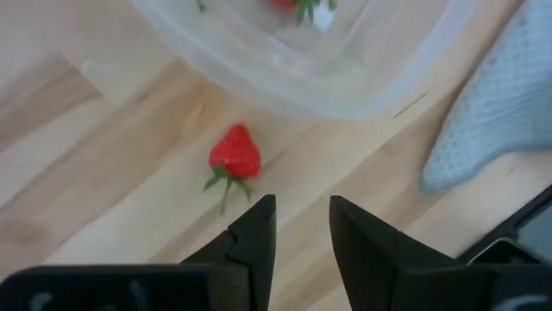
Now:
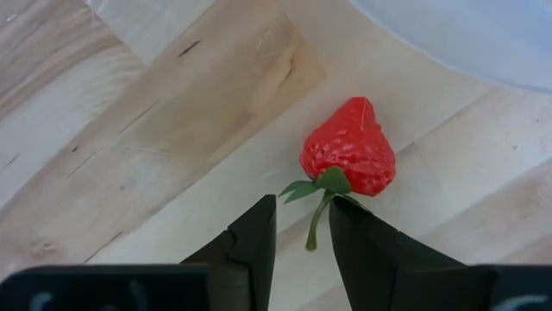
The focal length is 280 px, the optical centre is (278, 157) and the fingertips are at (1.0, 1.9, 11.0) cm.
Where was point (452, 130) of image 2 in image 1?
[303, 144]
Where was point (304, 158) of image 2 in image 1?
[212, 161]
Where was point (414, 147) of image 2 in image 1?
[282, 152]
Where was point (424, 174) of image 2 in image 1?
[290, 170]
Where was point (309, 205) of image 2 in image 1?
[219, 189]
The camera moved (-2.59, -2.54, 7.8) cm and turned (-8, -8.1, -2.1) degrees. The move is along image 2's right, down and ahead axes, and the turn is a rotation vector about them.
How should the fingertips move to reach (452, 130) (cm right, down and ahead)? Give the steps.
Same point in image 1: (303, 144)
Lens distortion: small
Corrected for the turn = (303, 144) rotated by (8, 8.1, 2.1) degrees = (346, 105)
Disparity in x = 346 - 452 = -106 px
Pixels from centre = 346 - 278 = 68 px
Depth = (focal length * move right - pixels from centre * move ahead) / disparity = (280 * (-2.59) - 68 * 7.8) / (-106) = (-725.2 - 530.4) / (-106) = -1255.6 / (-106) = 11.8 cm
Right of the camera = (x - centre x) * depth / focal length = (452 - 278) * 11.8 / 280 = 7.3 cm
Down from the camera = (y - centre y) * depth / focal length = (130 - 157) * 11.8 / 280 = -1.1 cm
From the fingertips = (right, down, depth) - fingertips = (7.3, -1.1, 11.8) - (1.0, 1.9, 11.0) = (6.3, -3.0, 0.8) cm
If I closed now, would that point be between the fingertips? no
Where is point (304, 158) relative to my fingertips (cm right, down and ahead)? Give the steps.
Same point in image 1: (212, 161)
Lens distortion: small
Corrected for the turn = (212, 161) rotated by (8, 8.1, 2.1) degrees = (253, 120)
Disparity in x = 253 - 304 = -51 px
Pixels from centre = 253 - 278 = -25 px
Depth = (focal length * move right - pixels from centre * move ahead) / disparity = (280 * (-2.59) - (-25) * 7.8) / (-51) = (-725.2 - (-195)) / (-51) = -530.2 / (-51) = 10.4 cm
Right of the camera = (x - centre x) * depth / focal length = (304 - 278) * 10.4 / 280 = 1.0 cm
Down from the camera = (y - centre y) * depth / focal length = (158 - 157) * 10.4 / 280 = 0.0 cm
From the fingertips = (right, down, depth) - fingertips = (1.0, 0.0, 10.4) - (1.0, 1.9, 11.0) = (0.0, -1.9, -0.6) cm
If I closed now, would that point be between the fingertips? no
